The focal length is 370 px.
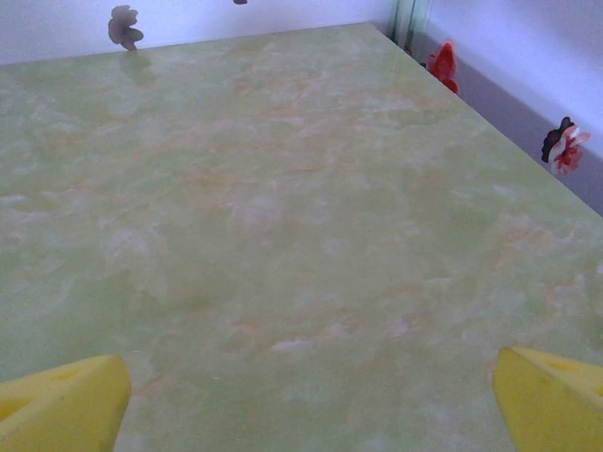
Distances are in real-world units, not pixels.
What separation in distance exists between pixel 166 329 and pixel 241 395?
0.162ft

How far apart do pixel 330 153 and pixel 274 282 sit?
0.383 ft

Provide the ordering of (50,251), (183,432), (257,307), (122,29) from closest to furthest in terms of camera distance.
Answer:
(183,432) → (257,307) → (50,251) → (122,29)

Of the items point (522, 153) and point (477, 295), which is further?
point (522, 153)

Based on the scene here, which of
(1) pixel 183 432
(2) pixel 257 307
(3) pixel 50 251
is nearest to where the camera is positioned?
(1) pixel 183 432

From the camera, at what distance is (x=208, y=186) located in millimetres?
242

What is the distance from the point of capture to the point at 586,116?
0.280m

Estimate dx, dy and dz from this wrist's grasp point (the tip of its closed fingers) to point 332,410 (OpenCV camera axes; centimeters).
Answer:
(1.0, 3.9, 5.8)

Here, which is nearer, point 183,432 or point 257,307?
point 183,432

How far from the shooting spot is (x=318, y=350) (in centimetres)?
16.8

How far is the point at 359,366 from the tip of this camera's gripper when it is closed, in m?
0.078

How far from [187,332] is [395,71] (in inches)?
12.22

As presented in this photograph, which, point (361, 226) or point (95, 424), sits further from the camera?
point (361, 226)

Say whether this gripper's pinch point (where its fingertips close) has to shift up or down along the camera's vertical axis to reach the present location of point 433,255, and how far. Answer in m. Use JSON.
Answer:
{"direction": "up", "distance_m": 0.020}

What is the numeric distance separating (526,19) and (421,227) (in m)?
0.233

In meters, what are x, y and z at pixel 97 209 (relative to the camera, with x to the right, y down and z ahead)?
(-0.128, -0.011, 0.227)

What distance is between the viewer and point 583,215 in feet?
0.749

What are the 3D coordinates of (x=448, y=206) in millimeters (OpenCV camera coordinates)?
(92, -13, 232)

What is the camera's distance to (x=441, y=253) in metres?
0.207

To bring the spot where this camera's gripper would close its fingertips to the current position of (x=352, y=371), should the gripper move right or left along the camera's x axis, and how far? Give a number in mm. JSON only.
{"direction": "right", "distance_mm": 20}

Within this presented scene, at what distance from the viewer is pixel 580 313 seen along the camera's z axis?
18.2 centimetres

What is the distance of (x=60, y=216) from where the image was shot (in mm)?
223

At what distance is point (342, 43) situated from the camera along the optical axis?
0.400m

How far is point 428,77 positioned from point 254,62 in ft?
0.560

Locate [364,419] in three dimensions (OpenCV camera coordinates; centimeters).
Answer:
(2.4, 7.9, 14.8)

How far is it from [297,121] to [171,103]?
0.111 meters

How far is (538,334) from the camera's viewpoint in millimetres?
174
